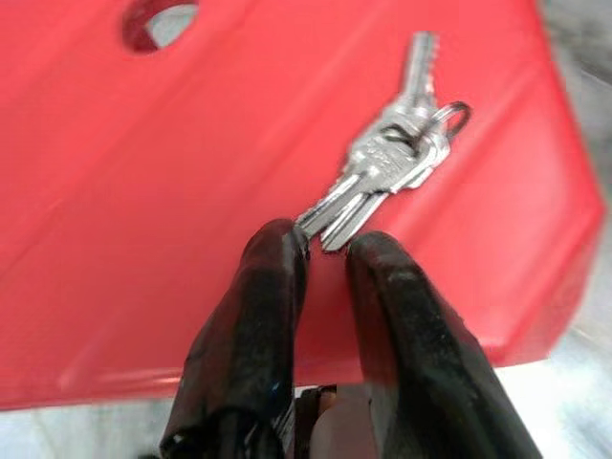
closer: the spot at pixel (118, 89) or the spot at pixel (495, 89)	The spot at pixel (495, 89)
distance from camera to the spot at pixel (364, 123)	11.3 cm
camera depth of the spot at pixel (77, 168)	12.7 cm
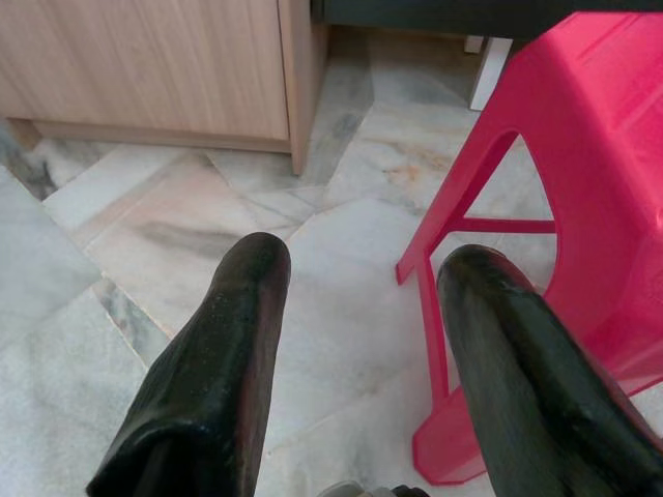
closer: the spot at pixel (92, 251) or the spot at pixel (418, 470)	The spot at pixel (418, 470)
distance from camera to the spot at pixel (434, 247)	57.9 cm
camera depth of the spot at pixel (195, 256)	74.3 cm
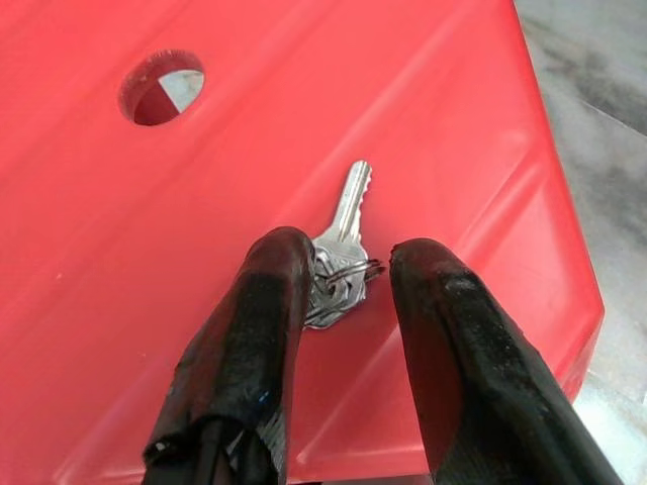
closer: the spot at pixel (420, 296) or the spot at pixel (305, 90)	The spot at pixel (420, 296)
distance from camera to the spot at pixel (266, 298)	6.5 cm
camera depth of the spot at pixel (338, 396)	9.9 cm
